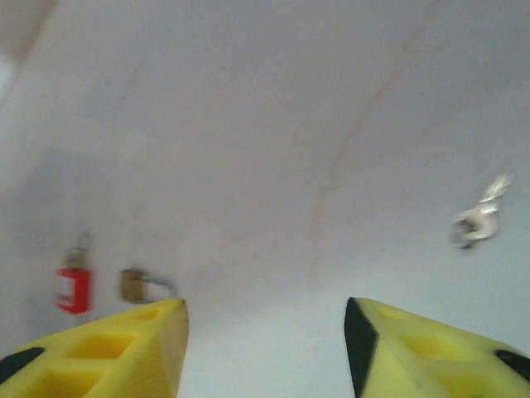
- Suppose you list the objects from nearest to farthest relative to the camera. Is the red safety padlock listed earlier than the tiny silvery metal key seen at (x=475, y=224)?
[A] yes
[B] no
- B
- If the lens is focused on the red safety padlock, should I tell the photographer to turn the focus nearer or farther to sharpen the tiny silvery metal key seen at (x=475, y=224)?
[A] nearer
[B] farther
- A
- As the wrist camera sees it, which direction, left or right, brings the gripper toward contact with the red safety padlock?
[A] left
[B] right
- A
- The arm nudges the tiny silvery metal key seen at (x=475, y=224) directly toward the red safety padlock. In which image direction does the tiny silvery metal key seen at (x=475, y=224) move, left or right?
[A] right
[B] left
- B
